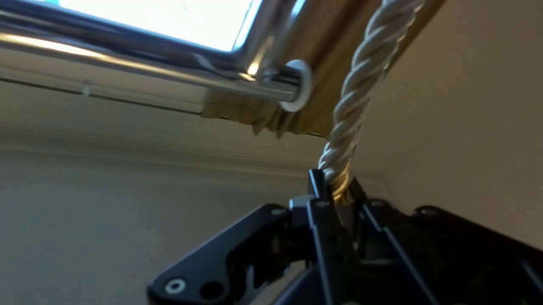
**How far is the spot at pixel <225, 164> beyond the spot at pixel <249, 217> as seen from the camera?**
1.46m

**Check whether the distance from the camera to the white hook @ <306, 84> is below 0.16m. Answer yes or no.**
no

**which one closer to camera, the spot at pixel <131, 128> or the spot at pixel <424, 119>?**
the spot at pixel <131, 128>

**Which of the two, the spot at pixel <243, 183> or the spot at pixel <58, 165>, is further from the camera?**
the spot at pixel <243, 183>

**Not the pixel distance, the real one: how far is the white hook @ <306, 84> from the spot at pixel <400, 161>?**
1.88m

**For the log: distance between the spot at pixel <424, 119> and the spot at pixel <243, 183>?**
1.04m

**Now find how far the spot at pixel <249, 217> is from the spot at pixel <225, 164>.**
1.47m

